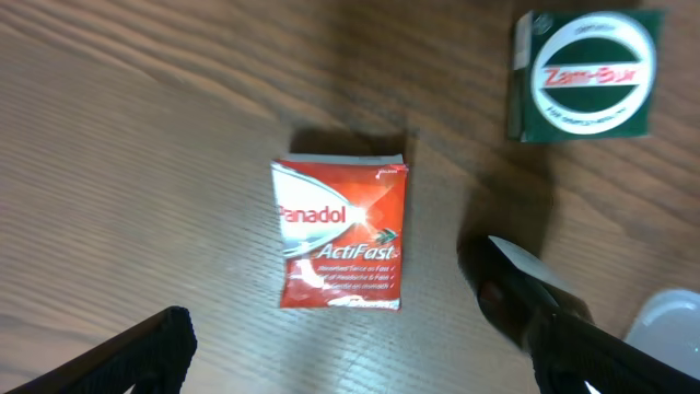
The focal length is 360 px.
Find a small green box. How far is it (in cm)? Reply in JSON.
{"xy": [584, 56], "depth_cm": 17.2}
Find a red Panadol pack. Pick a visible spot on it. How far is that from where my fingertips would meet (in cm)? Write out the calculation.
Where the fingertips would meet: at (348, 323), depth ~ 9.5 cm
Red Panadol pack: at (339, 192), depth ~ 18.6 cm
Forward = object depth - fingertip depth = 18.6 - 9.5 = 9.1 cm
Right of the fingertips ~ -0.6 cm
Down from the fingertips ~ -3.7 cm
Total distance = sqrt(forward**2 + right**2 + down**2) = sqrt(9.1**2 + (-0.6)**2 + (-3.7)**2) = 9.8 cm
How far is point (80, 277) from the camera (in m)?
0.243
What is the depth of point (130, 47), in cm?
21.1
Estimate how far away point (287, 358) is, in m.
0.247
